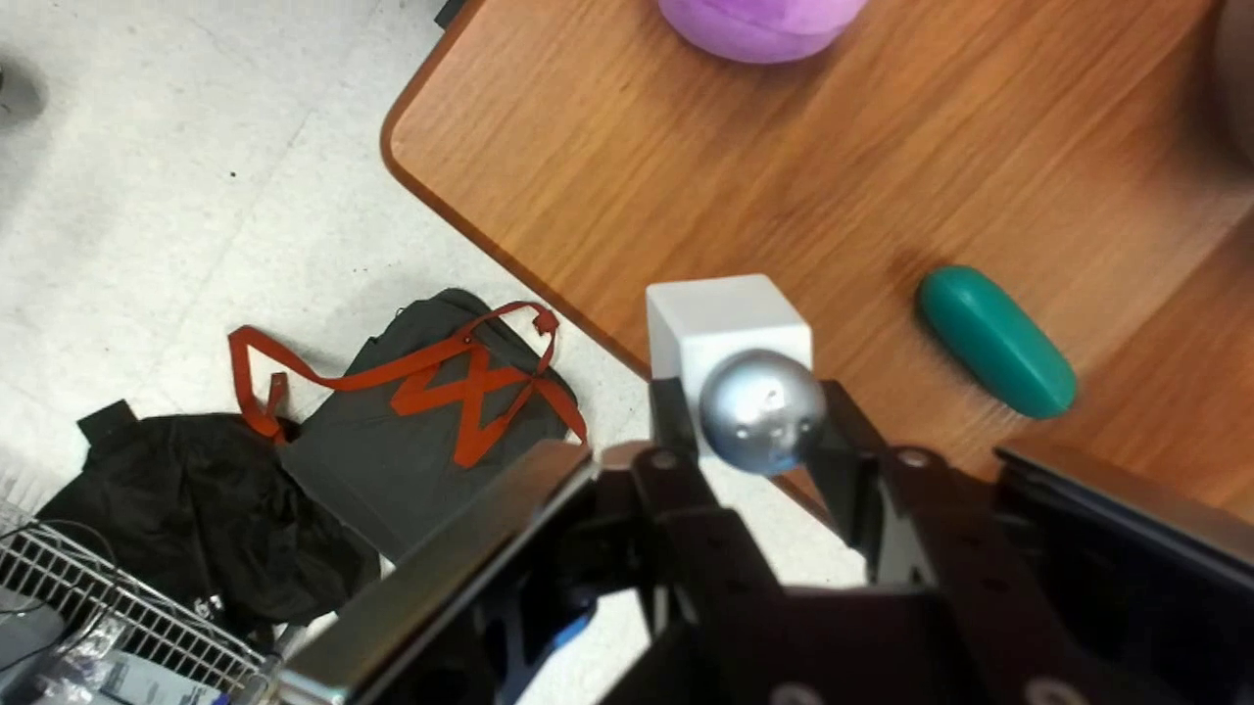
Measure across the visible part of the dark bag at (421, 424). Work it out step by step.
True size: about 39.8 cm
Edge pixels: (279, 451), (573, 397)
Size in the image = sqrt((573 - 279)^2 + (451 - 397)^2) = 299 px
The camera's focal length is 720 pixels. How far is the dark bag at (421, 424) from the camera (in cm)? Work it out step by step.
Distance = focal length * true size / size in the image = 720 * 39.8 / 299 = 95.8 cm
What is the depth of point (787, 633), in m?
0.079
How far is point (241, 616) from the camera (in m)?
1.047
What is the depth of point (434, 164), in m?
0.249
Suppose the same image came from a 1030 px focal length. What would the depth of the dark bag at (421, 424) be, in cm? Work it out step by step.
Distance = focal length * true size / size in the image = 1030 * 39.8 / 299 = 137.1 cm
